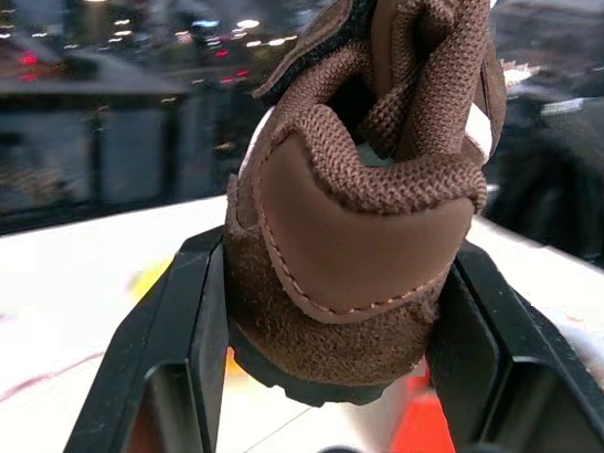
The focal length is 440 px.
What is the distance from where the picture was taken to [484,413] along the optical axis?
6.9 centimetres

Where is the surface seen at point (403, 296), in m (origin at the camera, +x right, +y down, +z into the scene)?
(0.016, 0.011, 0.072)

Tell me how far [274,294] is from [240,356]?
1.00 inches

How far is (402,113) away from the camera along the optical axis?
0.08 metres

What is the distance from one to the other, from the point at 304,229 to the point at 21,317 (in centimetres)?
38.0

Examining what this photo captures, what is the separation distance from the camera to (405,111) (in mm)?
76

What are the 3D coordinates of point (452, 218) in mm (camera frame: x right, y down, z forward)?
(22, -1, 64)

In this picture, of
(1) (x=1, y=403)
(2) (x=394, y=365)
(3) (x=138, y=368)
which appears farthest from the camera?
(1) (x=1, y=403)

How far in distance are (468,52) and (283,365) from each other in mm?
65

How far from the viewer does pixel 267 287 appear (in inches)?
3.10

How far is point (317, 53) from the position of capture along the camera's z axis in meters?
0.09

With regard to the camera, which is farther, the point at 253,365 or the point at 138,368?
the point at 253,365

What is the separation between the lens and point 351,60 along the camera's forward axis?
82 mm

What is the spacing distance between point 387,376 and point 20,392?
1.065 feet

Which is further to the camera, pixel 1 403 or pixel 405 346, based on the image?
pixel 1 403

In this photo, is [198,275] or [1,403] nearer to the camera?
[198,275]

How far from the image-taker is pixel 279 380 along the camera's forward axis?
0.09 m

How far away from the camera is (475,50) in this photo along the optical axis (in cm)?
7.2

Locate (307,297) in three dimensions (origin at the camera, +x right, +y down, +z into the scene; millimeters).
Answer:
(1, 12, 73)

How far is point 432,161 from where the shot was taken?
6.5 centimetres

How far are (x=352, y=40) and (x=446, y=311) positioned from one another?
5.4cm

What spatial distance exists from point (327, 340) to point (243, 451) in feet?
0.86

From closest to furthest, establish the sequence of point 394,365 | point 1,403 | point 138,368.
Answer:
point 138,368
point 394,365
point 1,403
